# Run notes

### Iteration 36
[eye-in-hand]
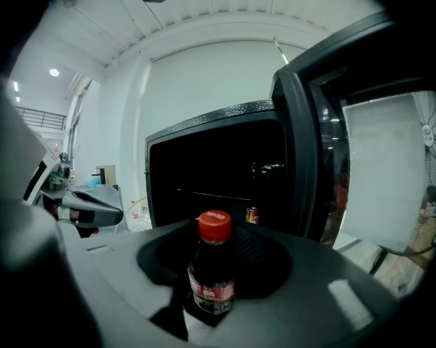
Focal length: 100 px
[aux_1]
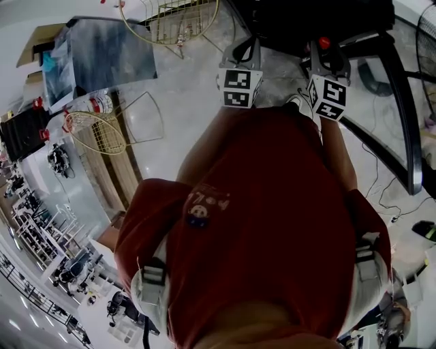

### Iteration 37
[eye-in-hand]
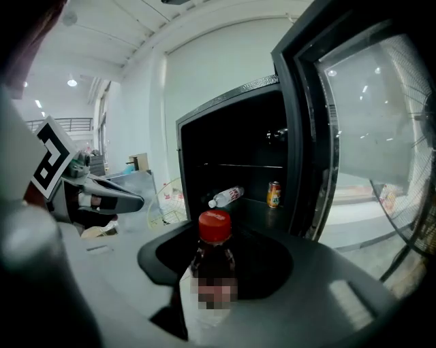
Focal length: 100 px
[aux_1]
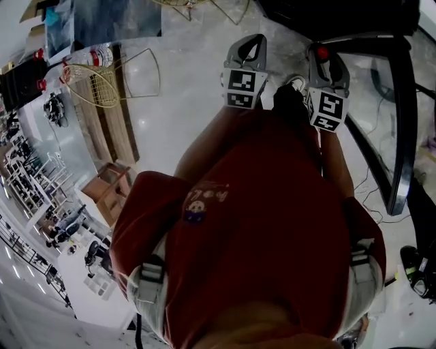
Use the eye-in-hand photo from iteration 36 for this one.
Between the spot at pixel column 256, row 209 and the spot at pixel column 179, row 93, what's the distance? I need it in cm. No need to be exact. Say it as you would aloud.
one hundred nineteen centimetres
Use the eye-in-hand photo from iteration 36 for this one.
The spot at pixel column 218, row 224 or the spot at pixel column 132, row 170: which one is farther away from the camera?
the spot at pixel column 132, row 170
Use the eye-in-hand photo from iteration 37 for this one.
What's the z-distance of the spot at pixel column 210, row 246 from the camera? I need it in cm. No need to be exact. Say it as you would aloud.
eight centimetres
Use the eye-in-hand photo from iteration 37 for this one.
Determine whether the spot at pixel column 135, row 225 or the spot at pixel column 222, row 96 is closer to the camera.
the spot at pixel column 222, row 96
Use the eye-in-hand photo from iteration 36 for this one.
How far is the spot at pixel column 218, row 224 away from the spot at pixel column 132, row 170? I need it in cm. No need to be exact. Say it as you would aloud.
one hundred thirty-one centimetres
